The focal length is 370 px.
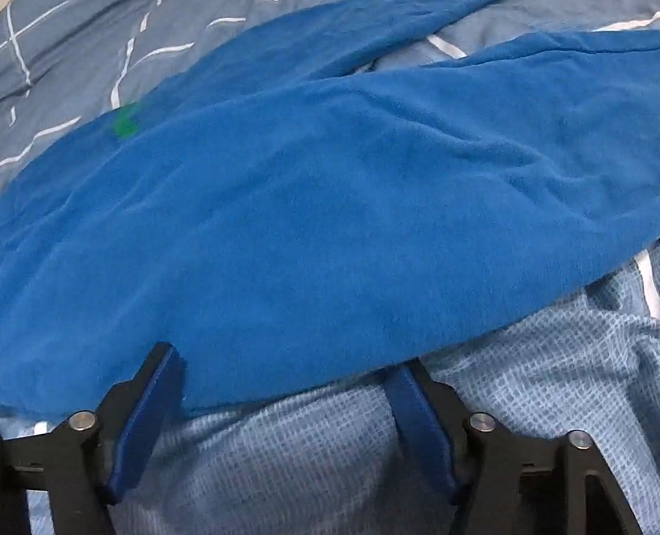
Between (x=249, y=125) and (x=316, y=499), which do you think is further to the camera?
(x=249, y=125)

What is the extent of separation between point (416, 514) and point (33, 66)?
35.36 inches

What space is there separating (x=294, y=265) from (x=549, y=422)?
0.094 m

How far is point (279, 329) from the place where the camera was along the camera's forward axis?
0.371ft

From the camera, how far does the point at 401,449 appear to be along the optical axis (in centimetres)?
9.3

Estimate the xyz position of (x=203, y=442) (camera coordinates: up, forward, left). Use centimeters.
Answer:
(-5.8, 10.7, 3.9)

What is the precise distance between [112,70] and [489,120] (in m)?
0.437

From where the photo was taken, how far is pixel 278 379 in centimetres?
10.5

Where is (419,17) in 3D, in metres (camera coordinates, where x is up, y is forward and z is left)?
(0.187, 0.229, -0.074)

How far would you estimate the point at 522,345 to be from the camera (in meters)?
0.093

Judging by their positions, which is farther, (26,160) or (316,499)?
(26,160)

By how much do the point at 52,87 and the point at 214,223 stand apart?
0.566 m

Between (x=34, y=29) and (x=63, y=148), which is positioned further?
(x=34, y=29)

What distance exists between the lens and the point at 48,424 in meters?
0.118

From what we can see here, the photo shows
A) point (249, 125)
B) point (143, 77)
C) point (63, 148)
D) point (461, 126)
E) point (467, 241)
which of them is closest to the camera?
point (467, 241)

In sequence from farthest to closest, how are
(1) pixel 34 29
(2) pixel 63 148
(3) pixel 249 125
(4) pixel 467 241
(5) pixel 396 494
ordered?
(1) pixel 34 29, (2) pixel 63 148, (3) pixel 249 125, (4) pixel 467 241, (5) pixel 396 494

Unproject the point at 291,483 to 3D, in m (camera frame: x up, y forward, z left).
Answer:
(-0.062, 0.093, 0.009)

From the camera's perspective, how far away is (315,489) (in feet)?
0.297

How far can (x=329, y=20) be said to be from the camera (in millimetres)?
268

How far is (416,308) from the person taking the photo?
0.106 m

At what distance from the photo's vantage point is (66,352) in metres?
0.123

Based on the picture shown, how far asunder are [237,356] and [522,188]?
11.4cm

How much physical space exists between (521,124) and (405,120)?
5.2 cm
